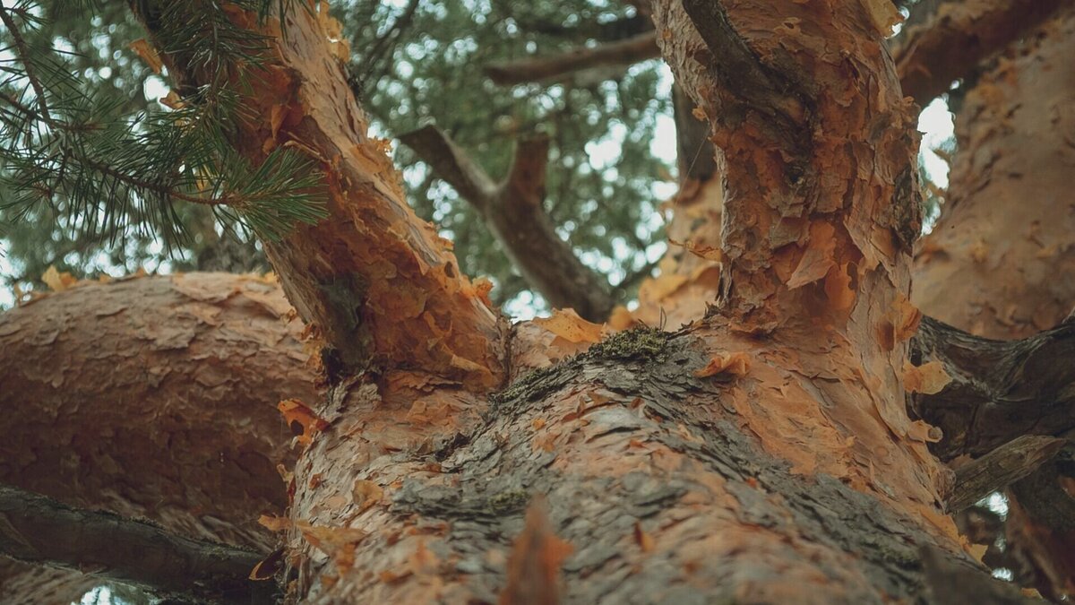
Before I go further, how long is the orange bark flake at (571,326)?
4.8 centimetres.
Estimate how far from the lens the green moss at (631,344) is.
88.2 centimetres.
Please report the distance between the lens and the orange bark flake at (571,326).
97.9 centimetres.
